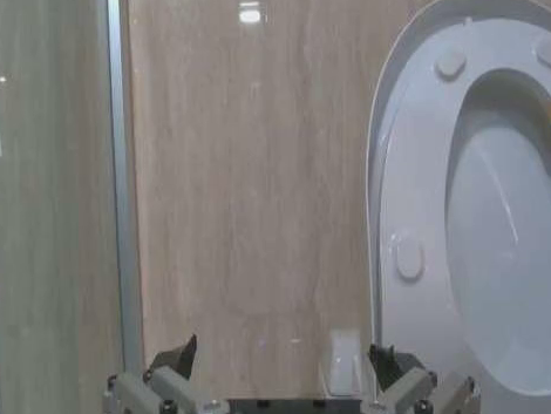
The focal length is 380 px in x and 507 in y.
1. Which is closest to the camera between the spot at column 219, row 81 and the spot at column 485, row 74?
the spot at column 485, row 74
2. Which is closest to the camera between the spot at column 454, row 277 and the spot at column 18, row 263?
the spot at column 454, row 277
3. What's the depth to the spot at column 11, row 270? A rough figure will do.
68 centimeters
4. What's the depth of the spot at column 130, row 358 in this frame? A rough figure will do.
69 centimeters
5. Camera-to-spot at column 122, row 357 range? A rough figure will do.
66 centimeters
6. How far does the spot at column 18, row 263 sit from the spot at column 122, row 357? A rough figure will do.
24 centimeters
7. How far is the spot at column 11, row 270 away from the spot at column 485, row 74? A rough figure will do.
82 centimeters
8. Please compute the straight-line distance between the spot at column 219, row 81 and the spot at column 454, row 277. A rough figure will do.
50 centimeters
